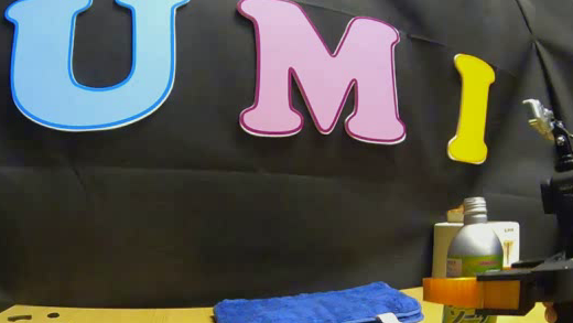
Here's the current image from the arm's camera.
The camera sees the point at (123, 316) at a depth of 492 millimetres.
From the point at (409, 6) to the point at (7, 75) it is 887 millimetres.
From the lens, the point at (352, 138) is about 706 millimetres away.
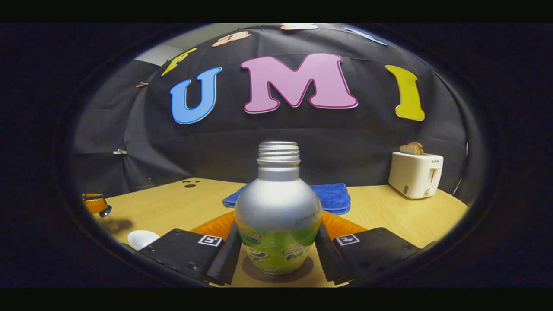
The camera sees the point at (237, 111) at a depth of 439 millimetres.
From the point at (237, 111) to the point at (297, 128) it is 217 millimetres.
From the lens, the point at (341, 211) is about 282 millimetres away.
